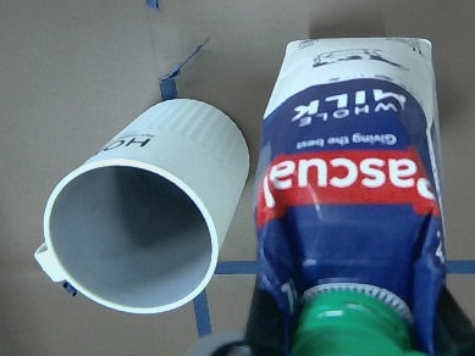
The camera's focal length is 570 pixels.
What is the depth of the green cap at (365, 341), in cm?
12.9
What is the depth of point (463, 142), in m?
0.332
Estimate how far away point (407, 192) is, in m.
0.141
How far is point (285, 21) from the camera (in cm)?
32.0
